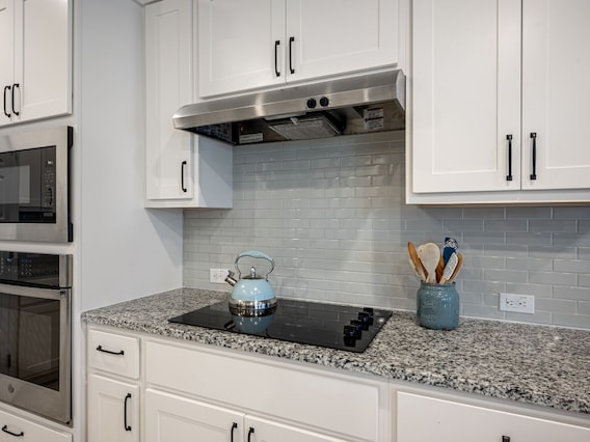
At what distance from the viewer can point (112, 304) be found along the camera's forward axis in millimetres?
1793

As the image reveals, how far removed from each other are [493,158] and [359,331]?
2.51 ft

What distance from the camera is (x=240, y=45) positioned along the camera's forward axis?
1.69 meters

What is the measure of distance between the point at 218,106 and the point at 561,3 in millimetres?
1248

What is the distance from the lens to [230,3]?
172cm

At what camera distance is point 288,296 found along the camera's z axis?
6.55ft

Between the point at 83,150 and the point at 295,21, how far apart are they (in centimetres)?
108

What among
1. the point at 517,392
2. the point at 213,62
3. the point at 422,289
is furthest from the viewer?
the point at 213,62

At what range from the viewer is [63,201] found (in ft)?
5.26

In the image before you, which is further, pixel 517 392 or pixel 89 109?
pixel 89 109

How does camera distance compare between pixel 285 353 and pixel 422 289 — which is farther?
pixel 422 289

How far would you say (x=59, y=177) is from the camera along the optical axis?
5.28 feet

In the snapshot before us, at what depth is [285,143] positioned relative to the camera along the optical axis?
6.58 ft

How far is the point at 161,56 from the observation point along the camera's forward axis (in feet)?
6.23

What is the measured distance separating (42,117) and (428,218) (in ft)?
5.97

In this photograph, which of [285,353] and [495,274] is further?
[495,274]

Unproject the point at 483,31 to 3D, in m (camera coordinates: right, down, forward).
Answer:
(0.64, -0.65, 1.31)

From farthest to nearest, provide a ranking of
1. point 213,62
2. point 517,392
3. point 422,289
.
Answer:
1. point 213,62
2. point 422,289
3. point 517,392

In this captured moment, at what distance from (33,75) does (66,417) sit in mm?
1568

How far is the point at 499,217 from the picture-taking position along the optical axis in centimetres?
159

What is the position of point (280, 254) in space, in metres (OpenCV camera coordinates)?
(-0.08, 0.18, 2.02)

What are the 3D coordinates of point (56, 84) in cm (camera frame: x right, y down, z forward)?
(-106, -61, 165)

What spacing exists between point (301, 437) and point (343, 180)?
44.5 inches
